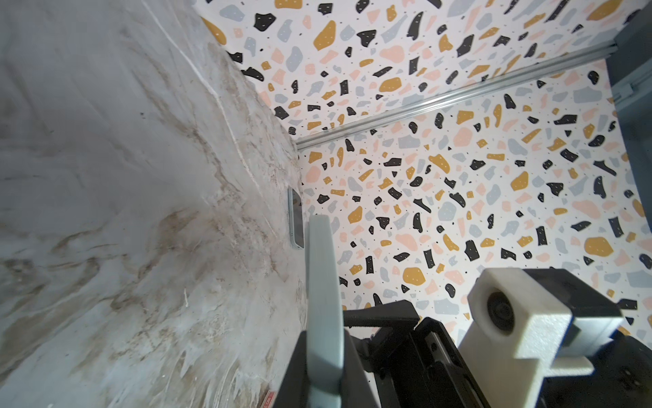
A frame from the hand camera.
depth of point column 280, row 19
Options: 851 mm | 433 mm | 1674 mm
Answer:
433 mm
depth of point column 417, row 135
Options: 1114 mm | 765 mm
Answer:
765 mm
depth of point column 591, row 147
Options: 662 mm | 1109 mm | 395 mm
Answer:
662 mm
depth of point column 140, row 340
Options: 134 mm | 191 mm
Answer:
191 mm
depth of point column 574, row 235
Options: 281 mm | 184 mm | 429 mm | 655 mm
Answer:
655 mm
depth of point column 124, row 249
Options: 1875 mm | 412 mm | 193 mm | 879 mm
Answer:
193 mm
